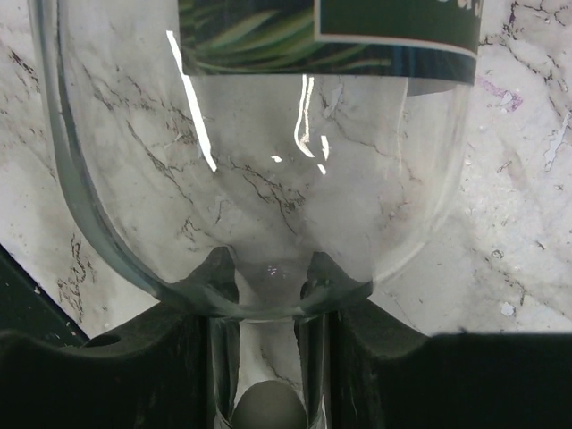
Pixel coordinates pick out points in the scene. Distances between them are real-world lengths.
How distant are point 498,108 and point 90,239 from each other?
0.531ft

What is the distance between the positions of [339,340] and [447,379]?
0.051 metres

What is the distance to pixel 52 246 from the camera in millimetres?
166

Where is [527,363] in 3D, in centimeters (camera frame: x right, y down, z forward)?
(2.0, 1.3, 3.2)

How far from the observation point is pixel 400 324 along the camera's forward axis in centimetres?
8.2

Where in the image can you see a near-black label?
[327,22]

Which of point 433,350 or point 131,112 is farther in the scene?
point 131,112

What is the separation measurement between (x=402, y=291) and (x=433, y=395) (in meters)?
0.117

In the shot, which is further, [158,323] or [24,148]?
[24,148]

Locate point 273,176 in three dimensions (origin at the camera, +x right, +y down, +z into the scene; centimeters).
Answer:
(-0.4, -1.3, 13.8)

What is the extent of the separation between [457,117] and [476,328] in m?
0.081

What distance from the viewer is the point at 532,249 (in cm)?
14.0

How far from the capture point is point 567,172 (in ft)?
0.432

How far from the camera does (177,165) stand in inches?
5.49

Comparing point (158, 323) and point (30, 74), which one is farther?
point (30, 74)

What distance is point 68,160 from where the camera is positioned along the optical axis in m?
0.149

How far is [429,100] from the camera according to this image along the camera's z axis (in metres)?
0.130

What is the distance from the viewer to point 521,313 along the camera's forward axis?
0.146 meters
